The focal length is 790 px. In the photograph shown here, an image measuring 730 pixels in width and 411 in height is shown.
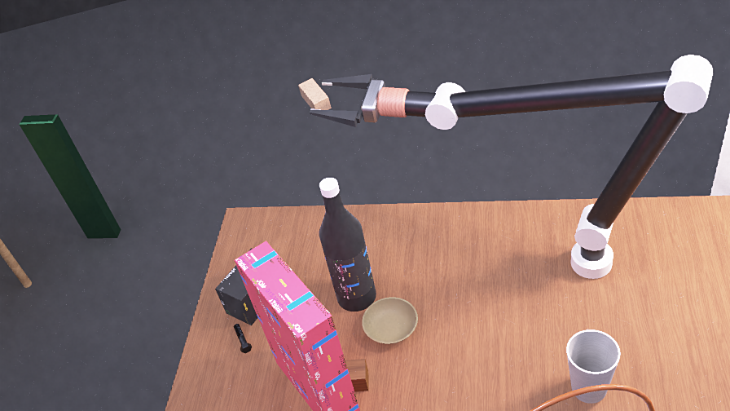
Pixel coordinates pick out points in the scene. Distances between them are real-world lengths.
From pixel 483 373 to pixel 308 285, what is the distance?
391mm

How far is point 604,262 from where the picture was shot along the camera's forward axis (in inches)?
56.49

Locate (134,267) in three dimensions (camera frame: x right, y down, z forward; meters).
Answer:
(-0.779, 0.208, 2.675)

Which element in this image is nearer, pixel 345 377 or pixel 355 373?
pixel 345 377

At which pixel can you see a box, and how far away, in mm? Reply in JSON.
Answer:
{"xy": [297, 331], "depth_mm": 1108}

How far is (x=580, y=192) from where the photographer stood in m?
2.613

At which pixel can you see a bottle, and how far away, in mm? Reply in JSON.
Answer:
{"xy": [345, 252], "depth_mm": 1362}

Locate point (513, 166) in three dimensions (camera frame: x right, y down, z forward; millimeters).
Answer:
(516, -134, 2742)

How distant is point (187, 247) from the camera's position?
270.3cm

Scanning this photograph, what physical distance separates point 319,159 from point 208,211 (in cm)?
44.8

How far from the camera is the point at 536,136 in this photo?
283.1cm

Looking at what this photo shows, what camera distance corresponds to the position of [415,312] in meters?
1.433

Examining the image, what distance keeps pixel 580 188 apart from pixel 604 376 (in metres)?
1.491

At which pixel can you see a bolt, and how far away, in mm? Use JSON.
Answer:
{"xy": [242, 339], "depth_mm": 1458}

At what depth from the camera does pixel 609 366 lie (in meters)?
1.267

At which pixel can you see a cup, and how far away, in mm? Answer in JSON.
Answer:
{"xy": [591, 358], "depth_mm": 1293}

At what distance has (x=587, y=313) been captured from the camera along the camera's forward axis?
140.6 cm

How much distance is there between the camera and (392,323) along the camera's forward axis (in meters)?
1.448

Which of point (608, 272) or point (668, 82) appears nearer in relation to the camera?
point (668, 82)

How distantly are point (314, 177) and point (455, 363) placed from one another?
156.1cm

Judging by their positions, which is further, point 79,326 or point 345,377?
point 79,326
